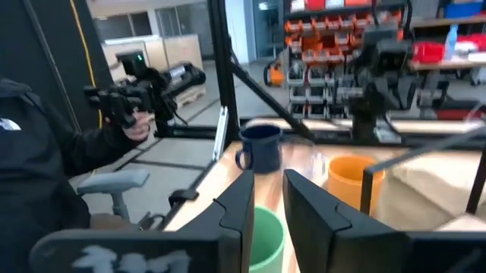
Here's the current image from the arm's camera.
The green cup at [265, 232] lies ahead of the gripper tips, along the gripper axis, by 0.13 metres.
